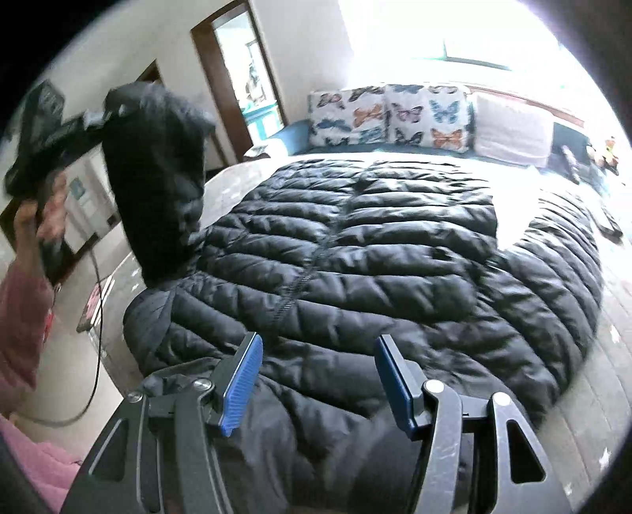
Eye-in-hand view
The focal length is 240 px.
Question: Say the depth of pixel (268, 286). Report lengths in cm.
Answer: From where the picture was taken, pixel (268, 286) is about 25.0 cm away.

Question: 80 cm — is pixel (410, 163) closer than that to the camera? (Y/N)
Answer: Y

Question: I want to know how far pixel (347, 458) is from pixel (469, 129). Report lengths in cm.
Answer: The distance of pixel (347, 458) from pixel (469, 129) is about 180.5 cm.

